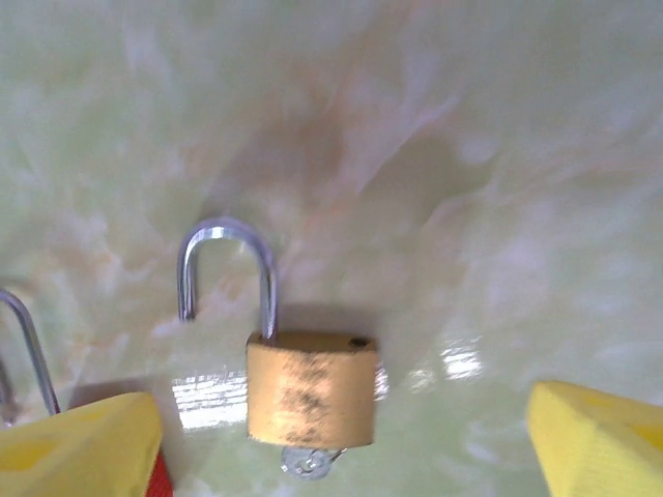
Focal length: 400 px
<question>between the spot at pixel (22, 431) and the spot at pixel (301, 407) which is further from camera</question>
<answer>The spot at pixel (301, 407).</answer>
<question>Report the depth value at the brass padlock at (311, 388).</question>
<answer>14.0 centimetres.</answer>
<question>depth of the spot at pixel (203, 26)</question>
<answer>13.5 centimetres.</answer>
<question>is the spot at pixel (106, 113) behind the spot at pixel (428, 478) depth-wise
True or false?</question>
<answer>False.</answer>
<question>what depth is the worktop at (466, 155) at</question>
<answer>14.1 centimetres.</answer>
